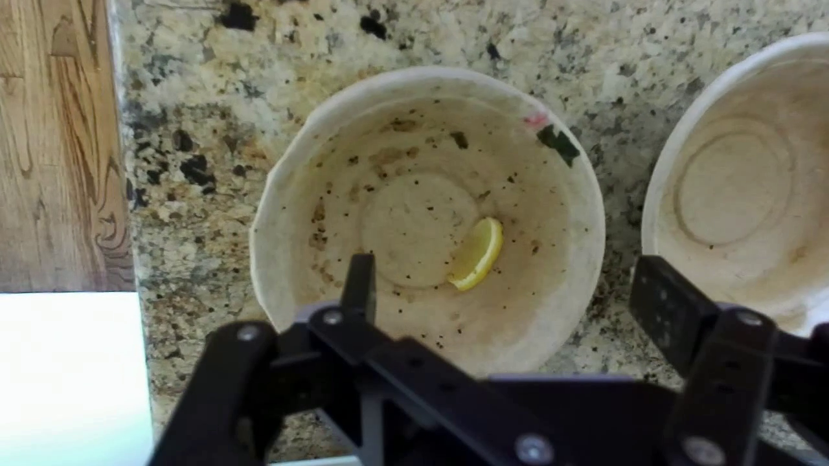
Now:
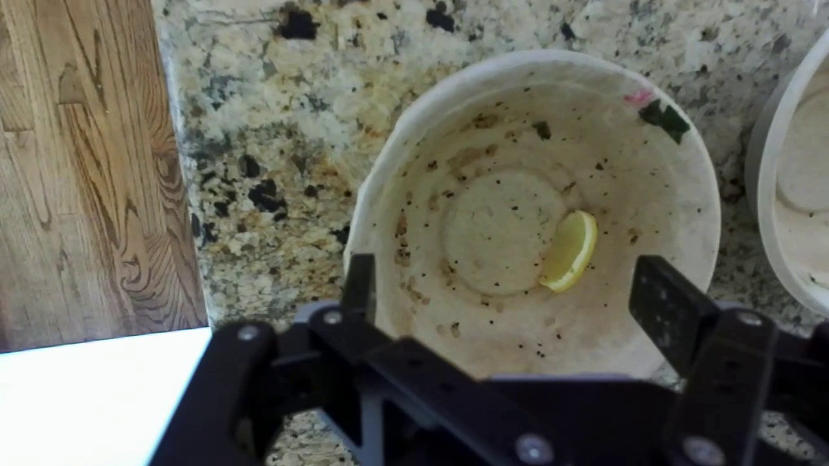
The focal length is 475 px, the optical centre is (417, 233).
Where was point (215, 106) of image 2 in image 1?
[154, 82]
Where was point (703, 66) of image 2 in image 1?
[619, 98]
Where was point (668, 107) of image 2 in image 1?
[560, 133]
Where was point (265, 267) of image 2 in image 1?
[190, 235]
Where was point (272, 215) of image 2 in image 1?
[201, 188]
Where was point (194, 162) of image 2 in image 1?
[131, 131]
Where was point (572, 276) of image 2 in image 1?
[474, 276]
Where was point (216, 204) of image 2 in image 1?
[149, 172]
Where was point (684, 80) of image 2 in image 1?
[600, 109]
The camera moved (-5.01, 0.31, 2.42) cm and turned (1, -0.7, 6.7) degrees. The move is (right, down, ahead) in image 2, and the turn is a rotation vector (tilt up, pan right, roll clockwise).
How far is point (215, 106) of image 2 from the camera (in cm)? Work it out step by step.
Match in image 1: (154, 82)
Lens distortion: small
Without the rotation = (154, 82) rotated by (-1, 0.7, -6.7) degrees = (148, 123)
Parallax in x = 148 - 215 = -67 px
Pixels from centre = 148 - 417 = -269 px
Depth = (focal length × move right - pixels from centre × move ahead) / parallax = (475 × (-5.01) - (-269) × 2.42) / (-67) = (-2379.75 - (-650.98)) / (-67) = -1728.77 / (-67) = 25.8 cm
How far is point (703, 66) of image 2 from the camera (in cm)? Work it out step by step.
Match in image 1: (619, 98)
Lens distortion: small
Without the rotation = (619, 98) rotated by (-1, 0.7, -6.7) degrees = (608, 83)
Parallax in x = 608 - 703 = -95 px
Pixels from centre = 608 - 417 = 191 px
Depth = (focal length × move right - pixels from centre × move ahead) / parallax = (475 × (-5.01) - 191 × 2.42) / (-95) = (-2379.75 - 462.22) / (-95) = -2841.97 / (-95) = 29.9 cm
